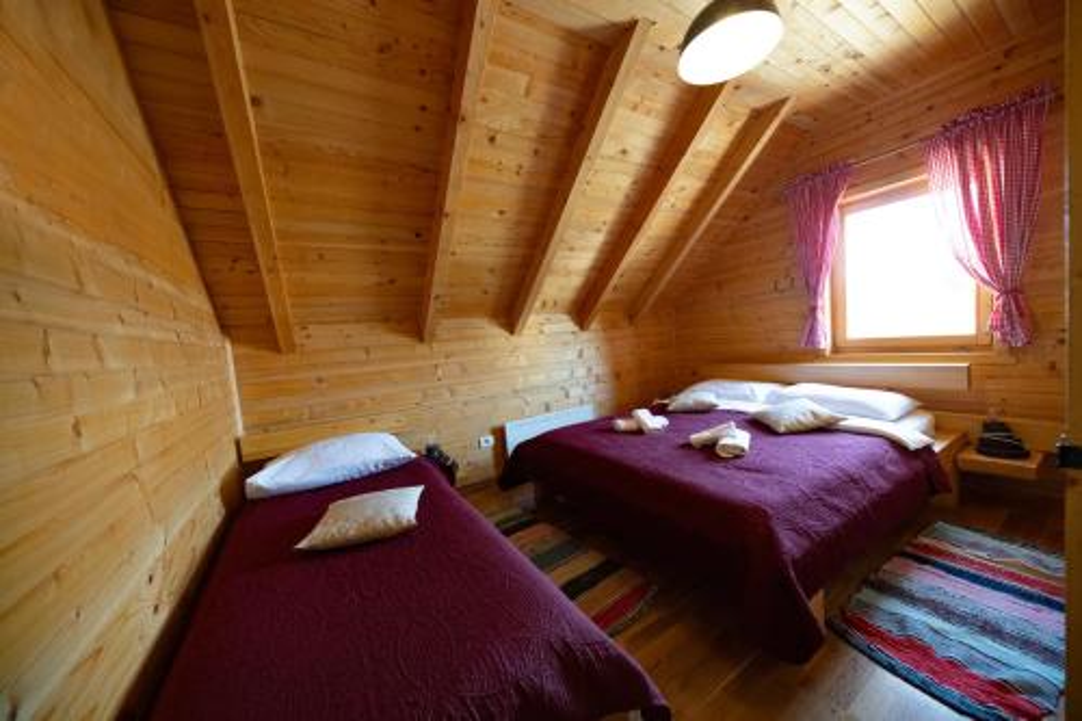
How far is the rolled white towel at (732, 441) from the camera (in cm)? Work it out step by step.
Edges: (714, 445), (750, 445)
Actual size ≈ 18.7 cm
Apparent size = 750 − 714 = 36 px
Focal length ≈ 400 px
Depth = focal length × actual size ÷ apparent size = 400 × 18.7 ÷ 36 = 207.8 cm
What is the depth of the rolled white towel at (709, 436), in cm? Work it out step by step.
Edges: (688, 443), (736, 426)
Actual size ≈ 28.1 cm
Apparent size = √((736 − 688)² + (443 − 426)²) = 51 px
Depth = focal length × actual size ÷ apparent size = 400 × 28.1 ÷ 51 = 220.4 cm
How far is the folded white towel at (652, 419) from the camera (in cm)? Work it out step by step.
Edges: (631, 412), (665, 428)
Actual size ≈ 25.1 cm
Apparent size = √((665 − 631)² + (428 − 412)²) = 38 px
Depth = focal length × actual size ÷ apparent size = 400 × 25.1 ÷ 38 = 264.2 cm
